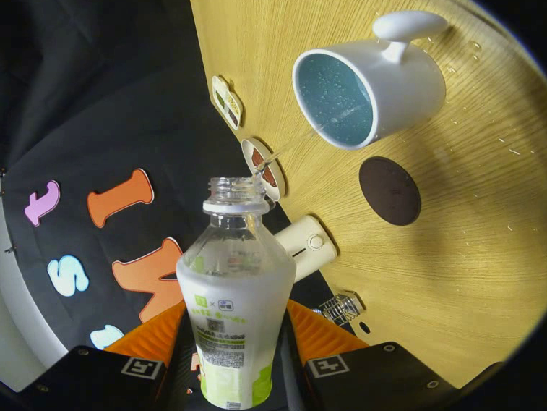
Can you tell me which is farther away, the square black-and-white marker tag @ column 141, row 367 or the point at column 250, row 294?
The point at column 250, row 294.
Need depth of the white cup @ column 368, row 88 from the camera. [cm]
8.5 cm.
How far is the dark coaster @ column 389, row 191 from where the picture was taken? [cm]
24.6 cm.
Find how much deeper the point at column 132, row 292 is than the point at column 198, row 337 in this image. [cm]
57.5 cm.
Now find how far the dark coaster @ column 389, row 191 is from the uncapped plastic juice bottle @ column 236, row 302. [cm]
22.2 cm.
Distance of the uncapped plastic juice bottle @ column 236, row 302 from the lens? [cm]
9.3 cm.
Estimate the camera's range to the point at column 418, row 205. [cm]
21.5 cm.
